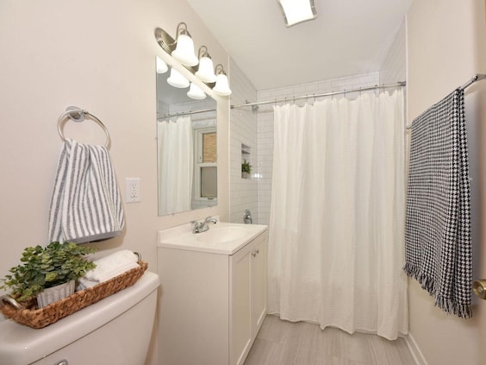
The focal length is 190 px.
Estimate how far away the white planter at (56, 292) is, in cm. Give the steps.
Opposite edges: (36, 301), (75, 285)
Real size ≈ 12.0 cm
Size in the image = √((75 - 36)² + (301 - 285)²) = 42 px
Distance from the camera = focal length · real size / size in the image = 190 · 12.0 / 42 = 54.3 cm
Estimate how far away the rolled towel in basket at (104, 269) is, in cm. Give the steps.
Opposite edges: (79, 282), (138, 256)
Real size ≈ 23.9 cm
Size in the image = √((138 - 79)² + (282 - 256)²) = 64 px
Distance from the camera = focal length · real size / size in the image = 190 · 23.9 / 64 = 71.0 cm
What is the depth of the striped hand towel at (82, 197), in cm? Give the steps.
Opposite edges: (79, 142), (79, 243)
Real size ≈ 38.9 cm
Size in the image = 243 - 142 = 101 px
Distance from the camera = focal length · real size / size in the image = 190 · 38.9 / 101 = 73.2 cm
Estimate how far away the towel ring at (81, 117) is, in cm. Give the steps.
Opposite edges: (56, 125), (110, 136)
Real size ≈ 22.0 cm
Size in the image = √((110 - 56)² + (136 - 125)²) = 55 px
Distance from the camera = focal length · real size / size in the image = 190 · 22.0 / 55 = 76.0 cm
